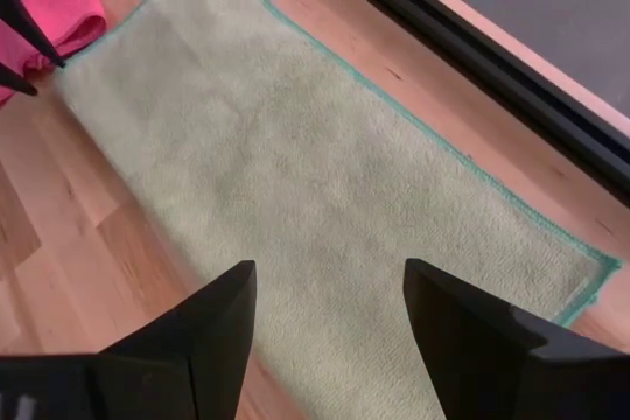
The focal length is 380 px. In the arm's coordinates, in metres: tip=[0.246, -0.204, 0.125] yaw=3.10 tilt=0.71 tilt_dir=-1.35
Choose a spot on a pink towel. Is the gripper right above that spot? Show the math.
Pink towel: at (70, 19)
Spot straight below the gripper: (362, 309)
Offset right in the image ~ -0.241 m
Offset up in the image ~ 0.250 m
Image right, in the arm's axes = (cos(yaw), sin(yaw)) = (cos(3.10), sin(3.10)) = (-0.999, 0.042)
Image up, in the arm's axes = (-sin(yaw), cos(yaw)) = (-0.042, -0.999)
Move = offset right * image right + offset up * image up = -0.241 * (-0.999, 0.042) + 0.250 * (-0.042, -0.999) = (0.230, -0.260) m
Goal = tip + move = (0.246, -0.204) + (0.230, -0.260) = (0.476, -0.464) m
Distance to move = sqrt(0.230**2 + (-0.260)**2) = 0.347 m
Lined up (within 0.02 m)? 0.347 >= 0.02, so no
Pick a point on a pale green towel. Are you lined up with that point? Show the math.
Pale green towel: at (293, 176)
Spot straight below the gripper: (362, 309)
Offset right in the image ~ -0.044 m
Offset up in the image ~ 0.092 m
Image right, in the arm's axes = (cos(yaw), sin(yaw)) = (cos(3.10), sin(3.10)) = (-0.999, 0.042)
Image up, in the arm's axes = (-sin(yaw), cos(yaw)) = (-0.042, -0.999)
Move = offset right * image right + offset up * image up = -0.044 * (-0.999, 0.042) + 0.092 * (-0.042, -0.999) = (0.040, -0.094) m
Goal = tip + move = (0.246, -0.204) + (0.040, -0.094) = (0.286, -0.298) m
Distance to move = sqrt(0.040**2 + (-0.094)**2) = 0.102 m
Lined up (within 0.02 m)? 0.102 >= 0.02, so no
